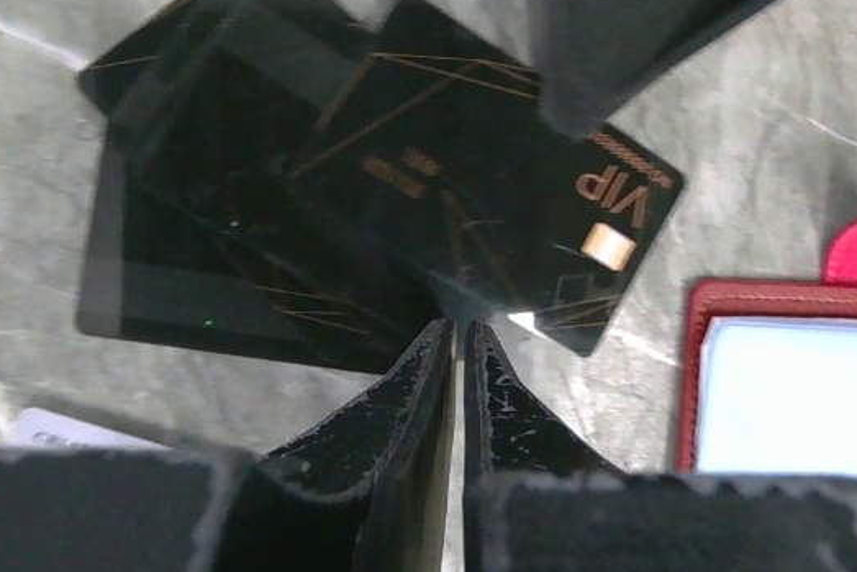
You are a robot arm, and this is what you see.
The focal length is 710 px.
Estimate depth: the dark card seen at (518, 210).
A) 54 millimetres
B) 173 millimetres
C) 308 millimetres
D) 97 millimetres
B) 173 millimetres
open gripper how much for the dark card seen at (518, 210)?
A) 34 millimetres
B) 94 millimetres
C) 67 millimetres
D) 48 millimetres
D) 48 millimetres
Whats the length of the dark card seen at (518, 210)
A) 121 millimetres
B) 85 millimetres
B) 85 millimetres
